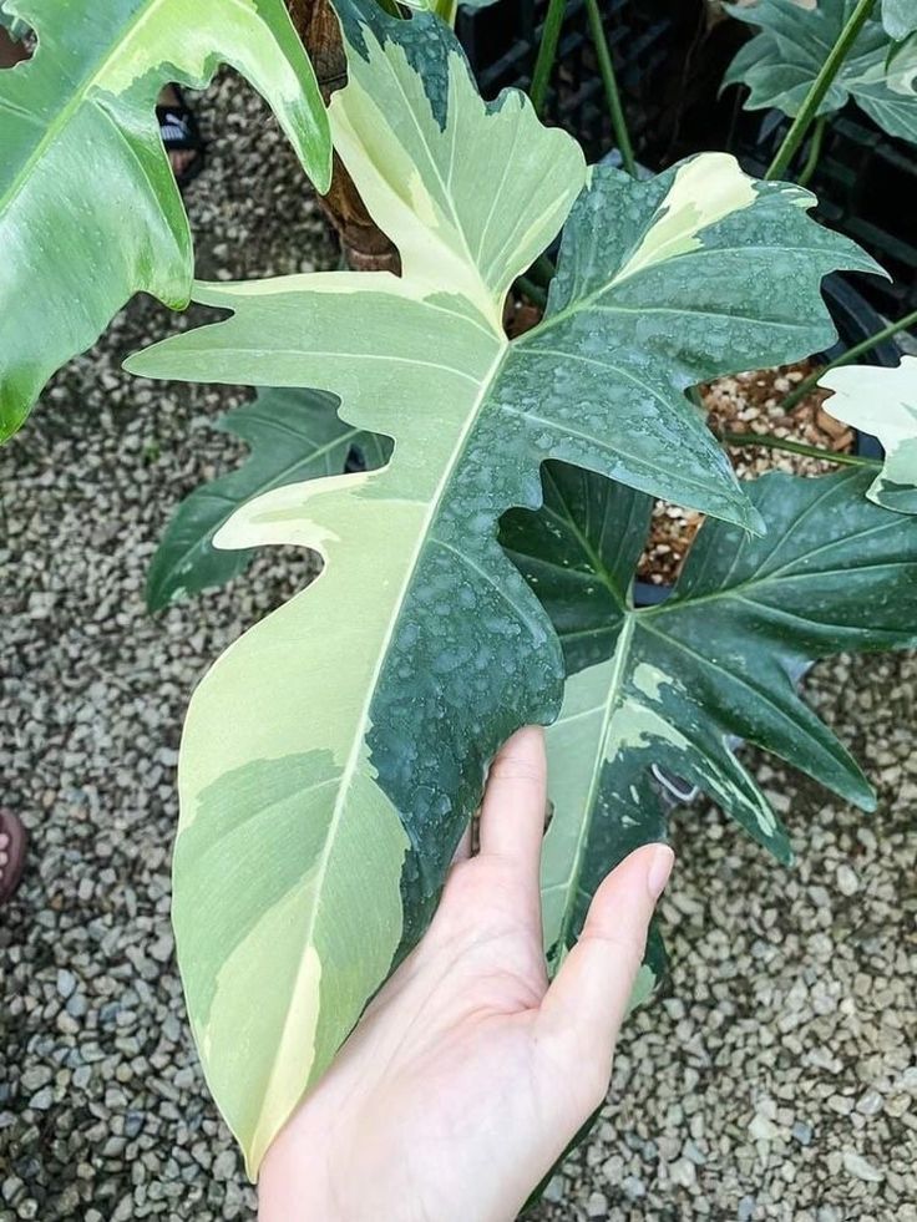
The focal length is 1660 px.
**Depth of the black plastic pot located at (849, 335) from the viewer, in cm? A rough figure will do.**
Roughly 91 centimeters from the viewpoint.

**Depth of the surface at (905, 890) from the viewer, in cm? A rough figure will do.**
Roughly 90 centimeters from the viewpoint.

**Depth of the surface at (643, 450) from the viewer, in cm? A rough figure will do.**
Roughly 57 centimeters from the viewpoint.

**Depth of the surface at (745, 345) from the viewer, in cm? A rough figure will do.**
Roughly 59 centimeters from the viewpoint.

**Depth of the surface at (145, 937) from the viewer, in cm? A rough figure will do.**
Roughly 91 centimeters from the viewpoint.

